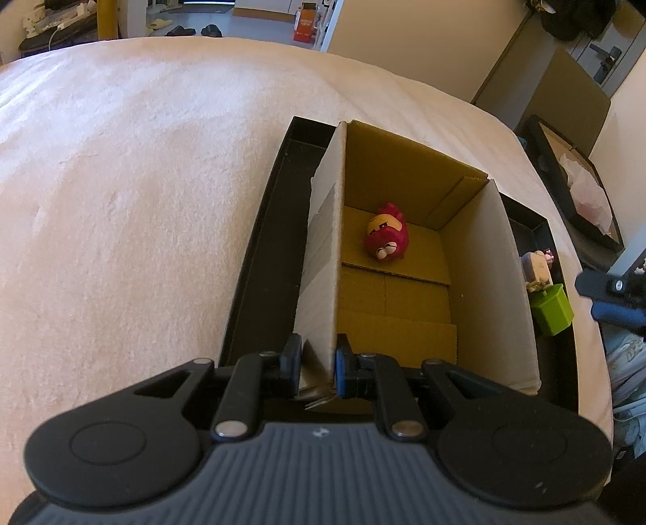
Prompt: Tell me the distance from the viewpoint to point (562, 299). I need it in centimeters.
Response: 26.6cm

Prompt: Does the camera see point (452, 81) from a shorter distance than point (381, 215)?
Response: no

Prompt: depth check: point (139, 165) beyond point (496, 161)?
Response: no

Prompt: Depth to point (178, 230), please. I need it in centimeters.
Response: 22.9cm

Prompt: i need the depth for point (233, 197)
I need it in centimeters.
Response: 25.9cm

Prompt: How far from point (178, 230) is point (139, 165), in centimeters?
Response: 10.1cm

